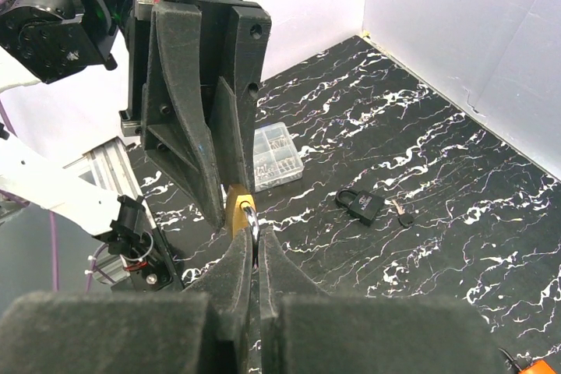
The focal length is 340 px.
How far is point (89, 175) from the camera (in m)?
0.799
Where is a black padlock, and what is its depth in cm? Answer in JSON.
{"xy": [359, 204], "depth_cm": 63.7}
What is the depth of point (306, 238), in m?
0.642
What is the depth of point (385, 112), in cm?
77.7
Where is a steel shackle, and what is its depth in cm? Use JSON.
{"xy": [248, 213], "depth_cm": 15.8}
